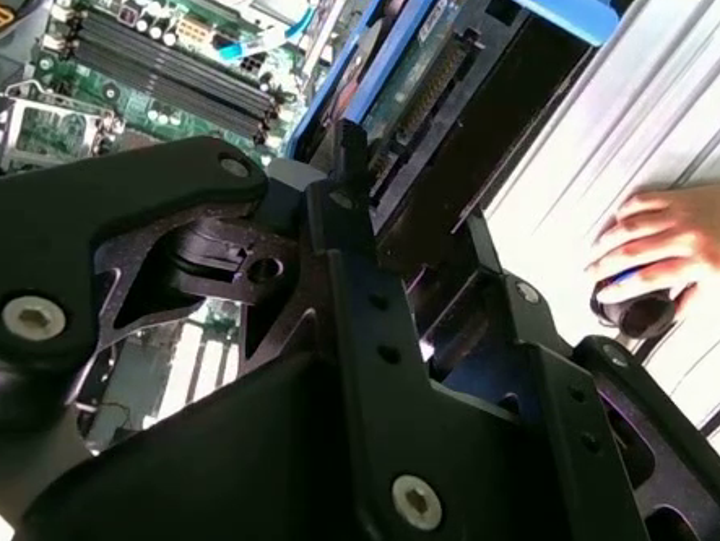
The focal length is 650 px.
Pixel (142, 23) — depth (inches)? 15.2 in
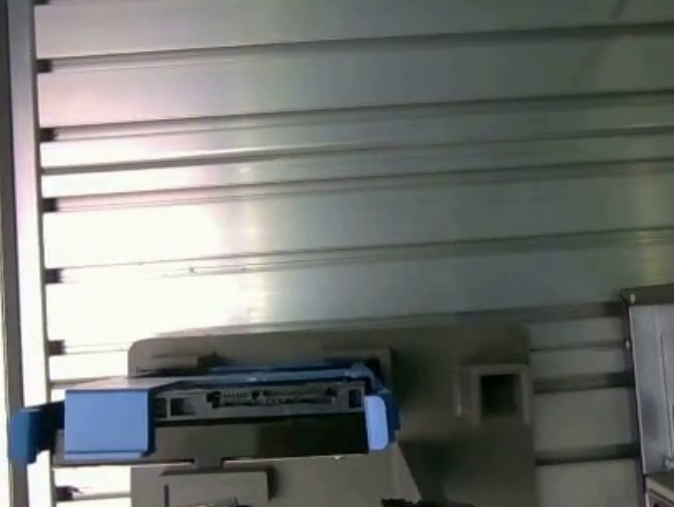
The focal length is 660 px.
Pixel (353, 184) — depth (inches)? 14.6 in
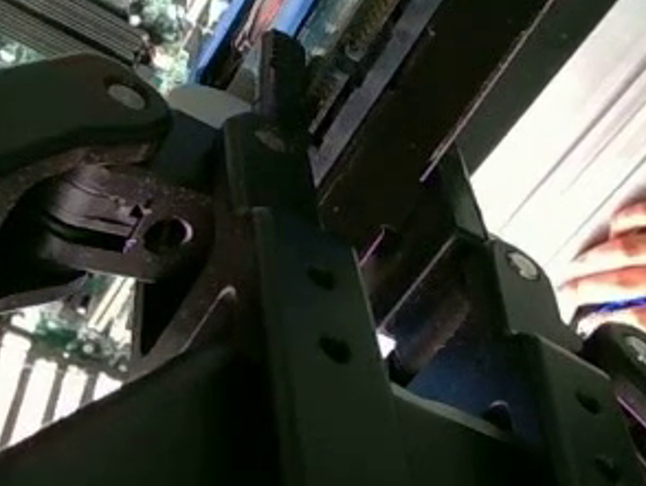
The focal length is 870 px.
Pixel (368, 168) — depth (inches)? 5.4 in
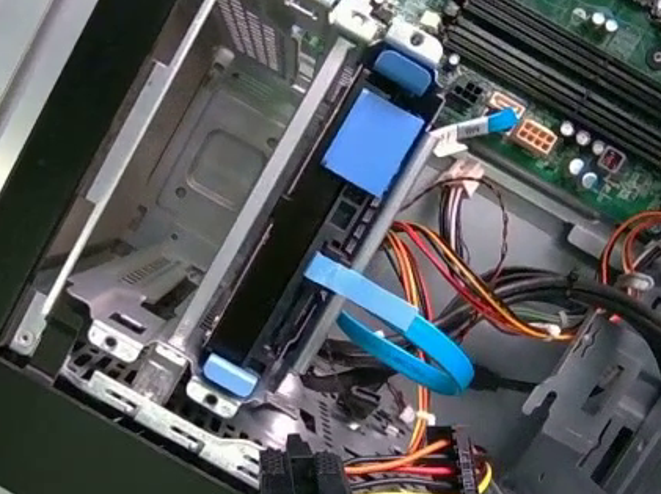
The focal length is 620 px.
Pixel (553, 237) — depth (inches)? 13.6 in
